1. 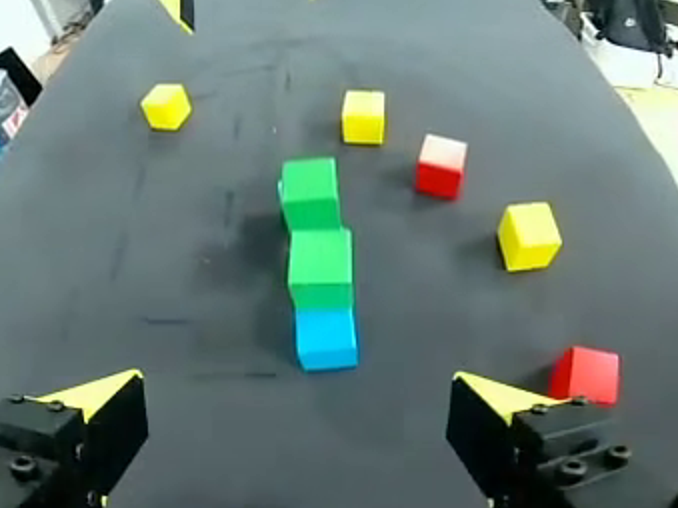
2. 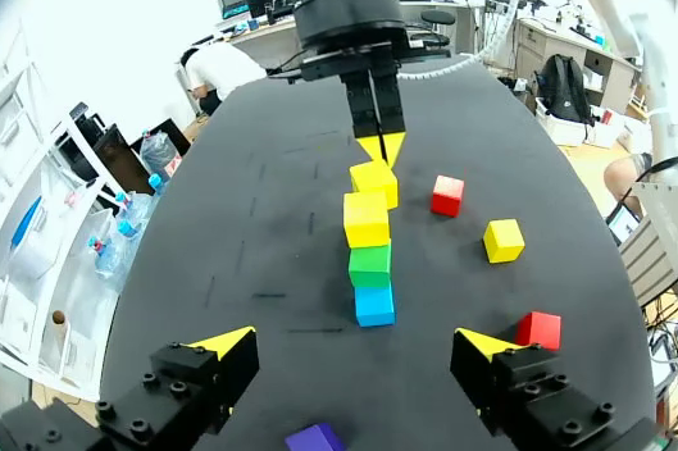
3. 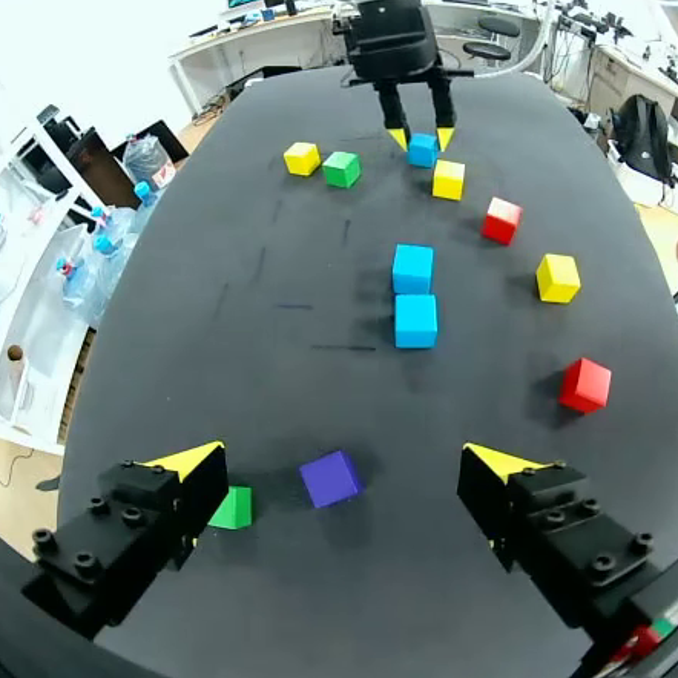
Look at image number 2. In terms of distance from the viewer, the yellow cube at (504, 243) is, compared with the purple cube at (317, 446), farther.
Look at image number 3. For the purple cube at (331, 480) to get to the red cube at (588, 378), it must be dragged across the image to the right.
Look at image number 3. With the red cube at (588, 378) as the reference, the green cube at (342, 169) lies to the left in the picture.
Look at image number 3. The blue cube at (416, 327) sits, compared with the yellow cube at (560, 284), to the left in the photo.
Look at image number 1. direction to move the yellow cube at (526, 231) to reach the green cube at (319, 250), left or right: left
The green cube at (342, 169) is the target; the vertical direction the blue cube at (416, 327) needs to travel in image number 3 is up.
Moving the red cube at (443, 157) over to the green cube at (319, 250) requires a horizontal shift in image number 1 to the left.
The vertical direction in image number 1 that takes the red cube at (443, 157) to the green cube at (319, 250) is down.
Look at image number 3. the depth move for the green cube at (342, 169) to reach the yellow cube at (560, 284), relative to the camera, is closer
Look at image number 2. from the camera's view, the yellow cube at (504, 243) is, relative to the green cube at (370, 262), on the right.
